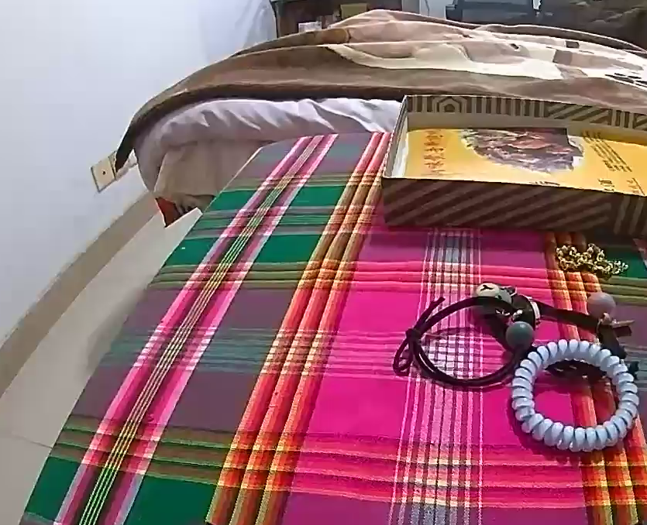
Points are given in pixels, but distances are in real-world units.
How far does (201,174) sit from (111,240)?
86.7cm

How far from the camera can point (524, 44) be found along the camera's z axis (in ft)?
3.827

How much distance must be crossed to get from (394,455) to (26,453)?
41.80 inches

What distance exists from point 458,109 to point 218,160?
0.466m

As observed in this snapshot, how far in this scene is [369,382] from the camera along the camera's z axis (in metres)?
0.203

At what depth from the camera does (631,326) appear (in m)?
0.206

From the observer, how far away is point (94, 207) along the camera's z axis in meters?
1.462

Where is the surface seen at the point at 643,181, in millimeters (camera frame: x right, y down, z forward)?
(264, -86, 341)

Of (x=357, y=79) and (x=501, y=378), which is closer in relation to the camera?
(x=501, y=378)

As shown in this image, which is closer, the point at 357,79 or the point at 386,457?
the point at 386,457

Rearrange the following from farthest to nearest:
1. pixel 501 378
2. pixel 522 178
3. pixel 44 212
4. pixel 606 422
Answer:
pixel 44 212
pixel 522 178
pixel 501 378
pixel 606 422

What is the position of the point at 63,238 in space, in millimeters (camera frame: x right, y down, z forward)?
(-815, -125, 1337)

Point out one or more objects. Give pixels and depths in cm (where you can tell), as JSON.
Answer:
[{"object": "pale blue spiral tie", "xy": [575, 396]}, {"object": "gold chain", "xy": [590, 260]}, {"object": "brown blanket", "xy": [511, 53], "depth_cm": 108.0}, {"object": "striped shallow box", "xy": [589, 216], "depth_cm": 27.5}, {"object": "plaid cloth", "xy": [356, 386], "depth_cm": 20.2}]

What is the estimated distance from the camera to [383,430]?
180 mm

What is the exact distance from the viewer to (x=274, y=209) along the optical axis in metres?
0.365

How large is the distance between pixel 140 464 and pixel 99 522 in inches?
1.26

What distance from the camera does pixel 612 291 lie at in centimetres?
23.2

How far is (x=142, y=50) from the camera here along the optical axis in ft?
5.196
